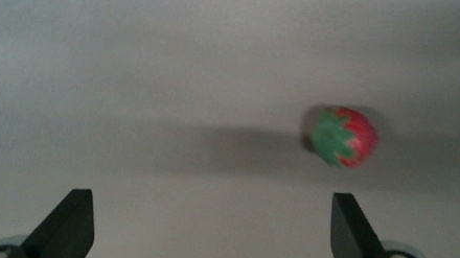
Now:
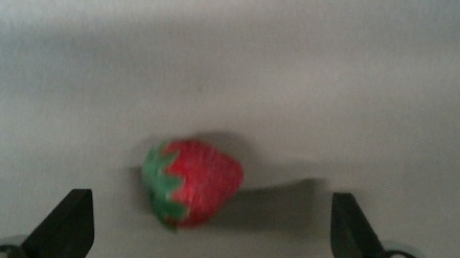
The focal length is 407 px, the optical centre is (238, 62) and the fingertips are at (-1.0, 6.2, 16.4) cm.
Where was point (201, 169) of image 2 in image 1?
[364, 129]
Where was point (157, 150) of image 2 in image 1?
[330, 112]
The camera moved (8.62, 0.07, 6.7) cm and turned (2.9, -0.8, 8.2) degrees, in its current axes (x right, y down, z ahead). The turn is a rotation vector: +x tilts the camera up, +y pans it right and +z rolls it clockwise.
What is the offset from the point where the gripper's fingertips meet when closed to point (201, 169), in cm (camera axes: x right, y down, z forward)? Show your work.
In image 1: (364, 129)
Lens distortion: small
Without the rotation = (364, 129) rotated by (-2.9, 0.8, -8.2) degrees = (381, 131)
Disparity in x = 381 - 201 = 180 px
Pixels from centre = 381 - 238 = 143 px
Depth = (focal length * move right - pixels from centre * move ahead) / disparity = (407 * 8.62 - 143 * 6.7) / 180 = (3508.34 - 958.1) / 180 = 2550.24 / 180 = 14.2 cm
Right of the camera = (x - centre x) * depth / focal length = (201 - 238) * 14.2 / 407 = -1.3 cm
Down from the camera = (y - centre y) * depth / focal length = (169 - 62) * 14.2 / 407 = 3.7 cm
From the fingertips = (right, down, depth) - fingertips = (-1.3, 3.7, 14.2) - (-1.0, 6.2, 16.4) = (-0.3, -2.5, -2.2) cm
Would closing now pinch that exact spot? no
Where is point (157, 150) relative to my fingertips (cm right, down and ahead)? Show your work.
In image 1: (330, 112)
Lens distortion: small
Without the rotation = (330, 112) rotated by (-2.9, 0.8, -8.2) degrees = (344, 119)
Disparity in x = 344 - 157 = 187 px
Pixels from centre = 344 - 238 = 106 px
Depth = (focal length * move right - pixels from centre * move ahead) / disparity = (407 * 8.62 - 106 * 6.7) / 187 = (3508.34 - 710.2) / 187 = 2798.14 / 187 = 15.0 cm
Right of the camera = (x - centre x) * depth / focal length = (157 - 238) * 15.0 / 407 = -3.0 cm
Down from the camera = (y - centre y) * depth / focal length = (150 - 62) * 15.0 / 407 = 3.2 cm
From the fingertips = (right, down, depth) - fingertips = (-3.0, 3.2, 15.0) - (-1.0, 6.2, 16.4) = (-2.0, -3.0, -1.4) cm
Would closing now pinch that exact spot? no
